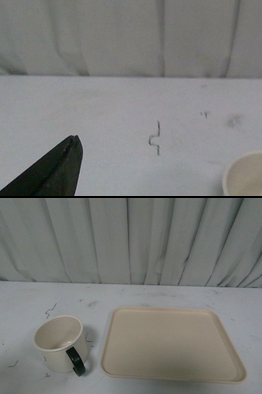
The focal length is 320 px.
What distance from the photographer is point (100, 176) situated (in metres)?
0.433

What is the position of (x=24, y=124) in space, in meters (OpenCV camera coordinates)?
(-0.165, 0.041, 0.532)

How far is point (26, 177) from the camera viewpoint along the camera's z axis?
0.084 meters

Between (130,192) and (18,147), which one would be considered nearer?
(130,192)

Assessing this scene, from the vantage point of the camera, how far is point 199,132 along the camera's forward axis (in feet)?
1.588

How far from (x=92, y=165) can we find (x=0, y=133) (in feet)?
0.548

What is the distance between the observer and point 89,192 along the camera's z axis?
0.415 m

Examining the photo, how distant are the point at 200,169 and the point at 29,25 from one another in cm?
35.7

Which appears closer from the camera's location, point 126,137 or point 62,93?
point 126,137

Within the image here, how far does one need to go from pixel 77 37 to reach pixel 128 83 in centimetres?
12.4

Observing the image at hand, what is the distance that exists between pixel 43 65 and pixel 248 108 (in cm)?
37.8

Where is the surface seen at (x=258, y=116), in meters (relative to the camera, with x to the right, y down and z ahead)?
(0.208, 0.031, 0.501)

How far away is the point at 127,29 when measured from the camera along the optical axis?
0.534 meters

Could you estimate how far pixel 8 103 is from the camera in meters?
0.584

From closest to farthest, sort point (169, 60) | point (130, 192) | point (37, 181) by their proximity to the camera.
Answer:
point (37, 181)
point (130, 192)
point (169, 60)

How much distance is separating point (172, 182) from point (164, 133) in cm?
9.3

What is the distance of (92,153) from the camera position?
1.537 feet

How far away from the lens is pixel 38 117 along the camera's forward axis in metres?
0.544

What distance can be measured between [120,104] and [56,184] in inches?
18.37

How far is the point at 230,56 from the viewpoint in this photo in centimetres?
55.2

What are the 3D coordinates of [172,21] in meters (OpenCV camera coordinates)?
(0.068, -0.126, 0.509)

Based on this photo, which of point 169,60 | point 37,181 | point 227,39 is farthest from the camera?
point 169,60

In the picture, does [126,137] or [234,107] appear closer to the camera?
[126,137]
